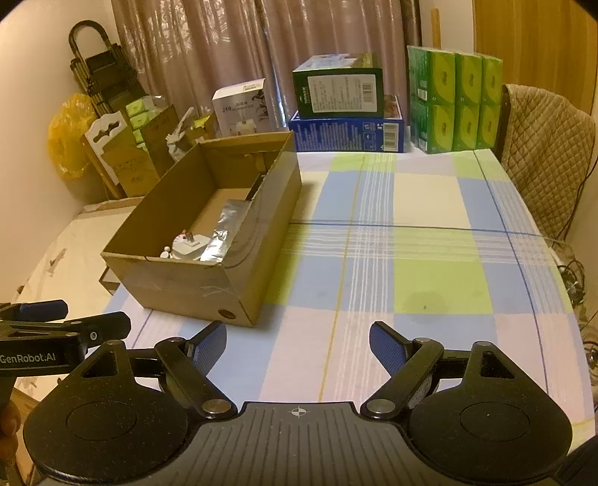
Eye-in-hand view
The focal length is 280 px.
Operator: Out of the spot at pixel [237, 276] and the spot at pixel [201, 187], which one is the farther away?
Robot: the spot at pixel [201, 187]
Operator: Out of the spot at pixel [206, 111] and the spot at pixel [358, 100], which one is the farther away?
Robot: the spot at pixel [206, 111]
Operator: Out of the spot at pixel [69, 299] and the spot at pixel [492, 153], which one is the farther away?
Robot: the spot at pixel [69, 299]
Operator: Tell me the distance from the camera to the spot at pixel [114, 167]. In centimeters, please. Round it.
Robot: 110 centimetres
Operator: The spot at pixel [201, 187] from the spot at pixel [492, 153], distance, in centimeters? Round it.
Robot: 73 centimetres
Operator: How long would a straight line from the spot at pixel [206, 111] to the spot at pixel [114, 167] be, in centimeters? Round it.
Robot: 77 centimetres
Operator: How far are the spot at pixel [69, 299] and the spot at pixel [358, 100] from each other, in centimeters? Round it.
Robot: 121 centimetres
